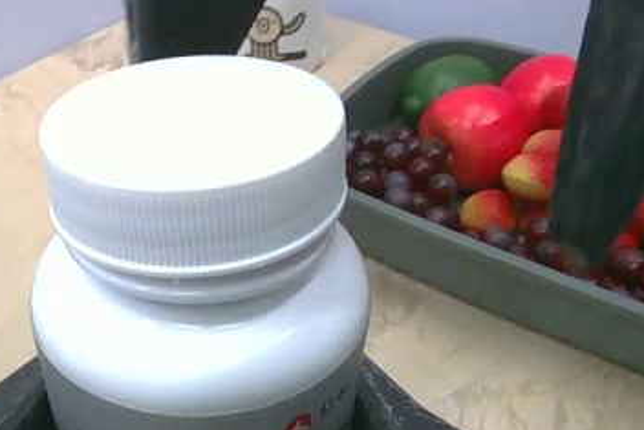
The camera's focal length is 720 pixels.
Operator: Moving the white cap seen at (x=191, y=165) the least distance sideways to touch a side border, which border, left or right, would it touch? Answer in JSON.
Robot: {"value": "left"}
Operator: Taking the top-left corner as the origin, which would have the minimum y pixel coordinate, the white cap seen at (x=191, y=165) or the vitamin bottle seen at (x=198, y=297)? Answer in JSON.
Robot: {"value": "the white cap"}
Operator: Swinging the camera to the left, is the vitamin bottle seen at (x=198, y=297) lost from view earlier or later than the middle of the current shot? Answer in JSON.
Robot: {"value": "later"}
